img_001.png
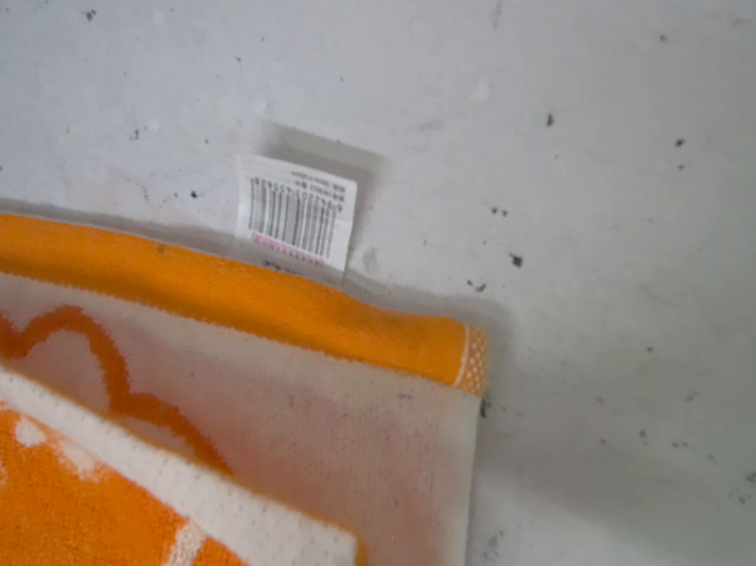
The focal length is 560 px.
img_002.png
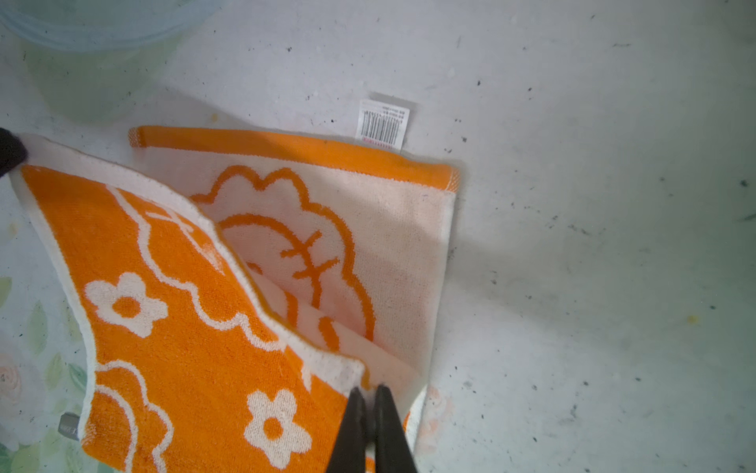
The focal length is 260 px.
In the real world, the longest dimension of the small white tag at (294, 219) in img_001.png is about 3.0 centimetres.
